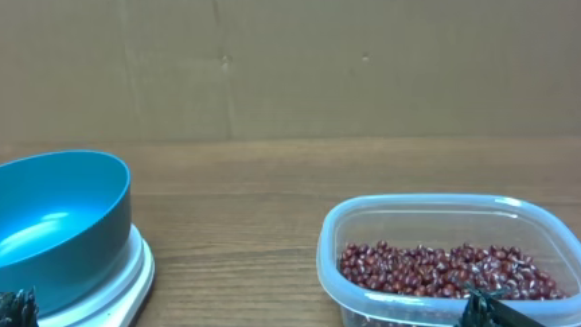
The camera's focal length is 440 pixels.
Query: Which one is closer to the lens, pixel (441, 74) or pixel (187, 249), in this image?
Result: Pixel (187, 249).
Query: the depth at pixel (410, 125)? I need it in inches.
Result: Roughly 24.3 inches.
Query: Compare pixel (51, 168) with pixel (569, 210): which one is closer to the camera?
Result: Pixel (51, 168).
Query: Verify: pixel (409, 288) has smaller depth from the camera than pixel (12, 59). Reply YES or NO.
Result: YES.
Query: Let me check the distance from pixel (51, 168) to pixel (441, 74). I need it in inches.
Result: Roughly 18.8 inches.
